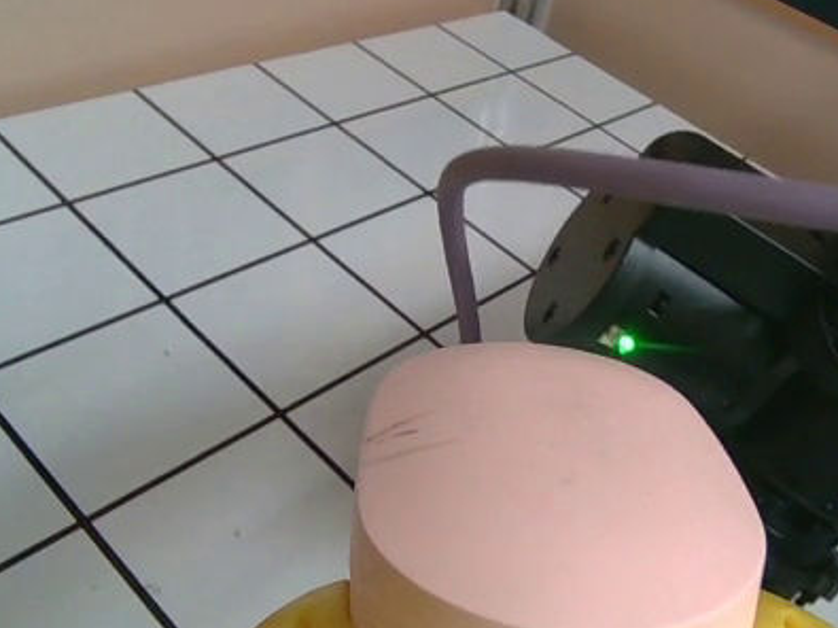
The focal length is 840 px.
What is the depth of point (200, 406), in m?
0.404
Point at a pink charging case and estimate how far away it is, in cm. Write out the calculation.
Pixel: (559, 542)
Edges: (351, 564), (756, 604)
Size in pixels = √((756 − 351)² + (604 − 564)²) = 407 px
Physical size ≈ 3.6 cm
Distance from the camera = focal length × physical size / size in pixels = 840 × 3.6 / 407 = 7.4 cm
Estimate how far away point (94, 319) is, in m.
0.428
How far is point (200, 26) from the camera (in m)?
0.615
